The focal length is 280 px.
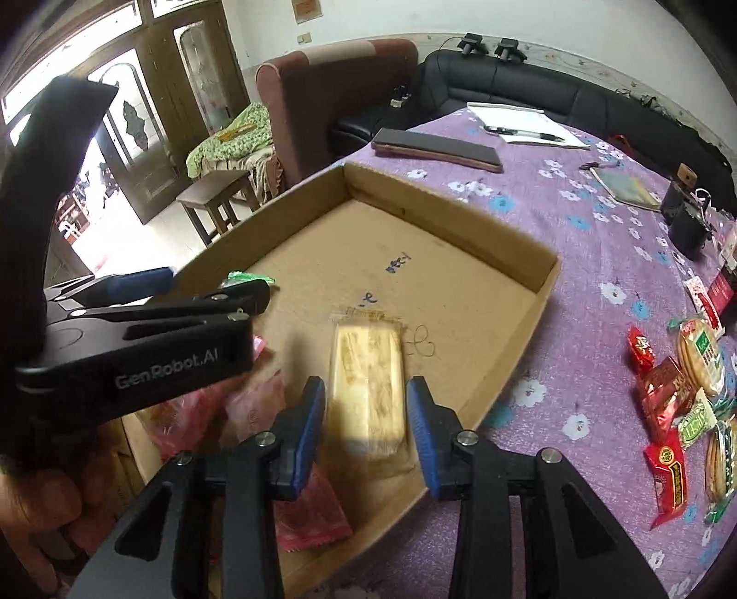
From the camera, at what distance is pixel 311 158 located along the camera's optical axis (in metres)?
1.178

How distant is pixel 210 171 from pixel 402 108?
56.10 inches

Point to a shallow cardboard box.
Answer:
[548, 272]

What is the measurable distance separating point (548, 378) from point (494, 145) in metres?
0.344

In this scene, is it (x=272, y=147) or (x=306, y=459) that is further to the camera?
(x=272, y=147)

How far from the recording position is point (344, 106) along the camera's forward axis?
1088mm

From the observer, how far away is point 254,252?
0.722ft

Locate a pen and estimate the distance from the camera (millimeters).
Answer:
(527, 133), 344 millimeters

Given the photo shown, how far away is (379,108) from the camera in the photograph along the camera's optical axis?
1.131 metres

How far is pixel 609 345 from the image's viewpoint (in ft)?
0.468

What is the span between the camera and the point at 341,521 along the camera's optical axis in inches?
3.63

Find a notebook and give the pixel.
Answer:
(627, 187)

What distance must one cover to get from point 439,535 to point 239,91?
11.492ft

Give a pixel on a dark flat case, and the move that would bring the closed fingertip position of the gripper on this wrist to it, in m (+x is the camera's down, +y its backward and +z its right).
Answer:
(438, 150), offset (-0.226, -0.163, 0.084)

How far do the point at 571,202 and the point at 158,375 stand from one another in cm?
36.4

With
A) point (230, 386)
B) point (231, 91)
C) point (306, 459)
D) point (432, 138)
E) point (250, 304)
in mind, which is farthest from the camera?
point (231, 91)

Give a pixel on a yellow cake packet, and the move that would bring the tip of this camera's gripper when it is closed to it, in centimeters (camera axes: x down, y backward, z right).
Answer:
(369, 392), offset (0.5, -0.9, 0.0)

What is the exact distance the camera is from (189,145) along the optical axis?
209.9 centimetres

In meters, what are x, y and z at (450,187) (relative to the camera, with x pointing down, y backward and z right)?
(-0.124, -0.260, 0.085)

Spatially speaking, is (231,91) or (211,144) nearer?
(211,144)

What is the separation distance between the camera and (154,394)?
64mm

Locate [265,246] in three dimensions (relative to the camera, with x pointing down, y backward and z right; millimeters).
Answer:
(-53, -225, -86)
